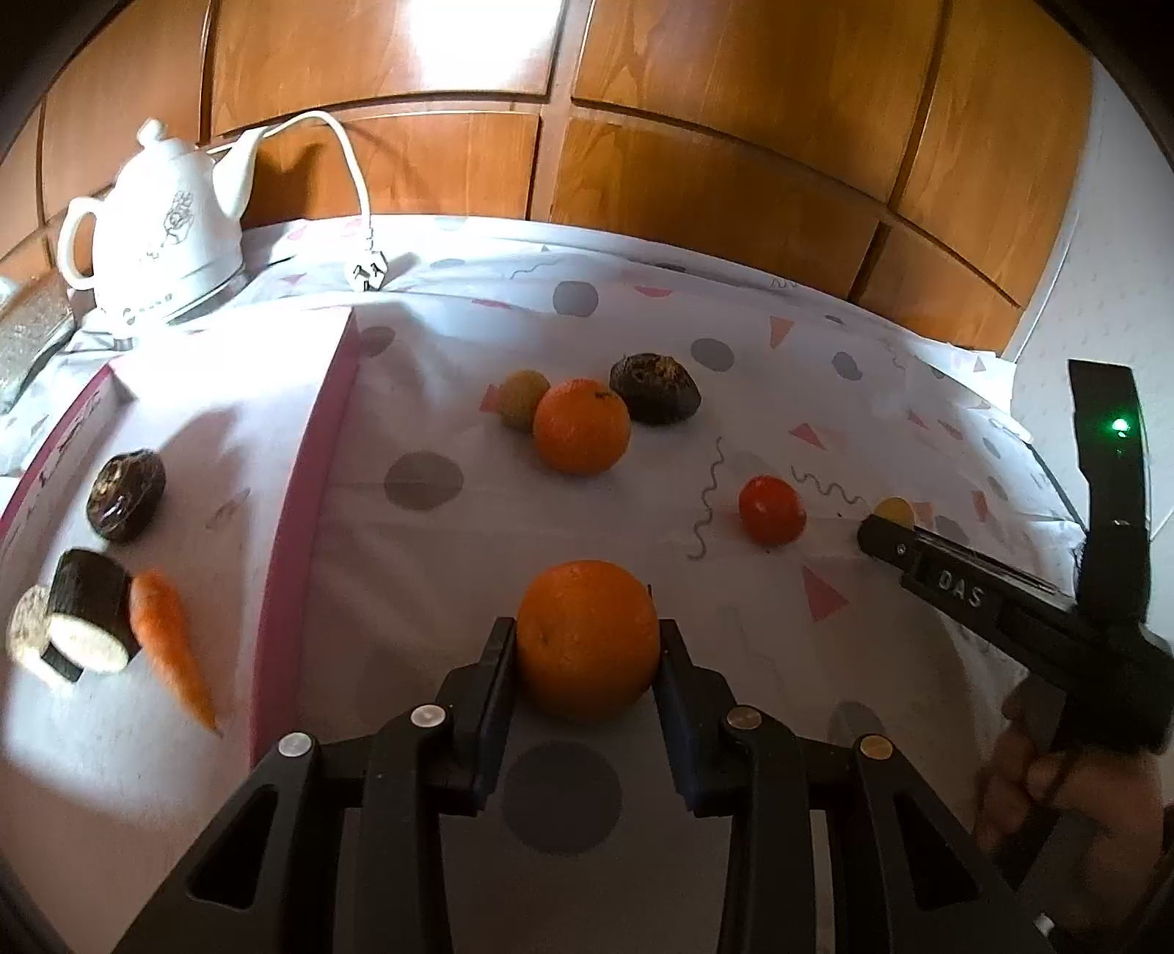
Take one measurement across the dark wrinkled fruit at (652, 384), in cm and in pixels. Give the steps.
Real span ≈ 4.2 cm
Endpoints: (632, 354), (678, 423)
Span in the image = √((678 - 632)² + (423 - 354)²) = 83 px
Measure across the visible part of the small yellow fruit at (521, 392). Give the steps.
Real span ≈ 2.8 cm
Endpoints: (506, 426), (532, 369)
Span in the image = √((532 - 506)² + (426 - 369)²) = 63 px
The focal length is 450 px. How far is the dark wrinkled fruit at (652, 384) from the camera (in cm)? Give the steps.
Distance = focal length · real span / span in the image = 450 · 4.2 / 83 = 22.8 cm
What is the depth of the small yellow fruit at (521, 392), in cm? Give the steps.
Distance = focal length · real span / span in the image = 450 · 2.8 / 63 = 20.0 cm
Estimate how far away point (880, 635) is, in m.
0.156
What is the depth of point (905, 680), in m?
0.141
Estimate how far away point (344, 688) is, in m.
0.106
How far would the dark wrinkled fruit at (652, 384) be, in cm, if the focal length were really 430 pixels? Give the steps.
Distance = focal length · real span / span in the image = 430 · 4.2 / 83 = 21.8 cm
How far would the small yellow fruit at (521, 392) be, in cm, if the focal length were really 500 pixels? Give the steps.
Distance = focal length · real span / span in the image = 500 · 2.8 / 63 = 22.2 cm
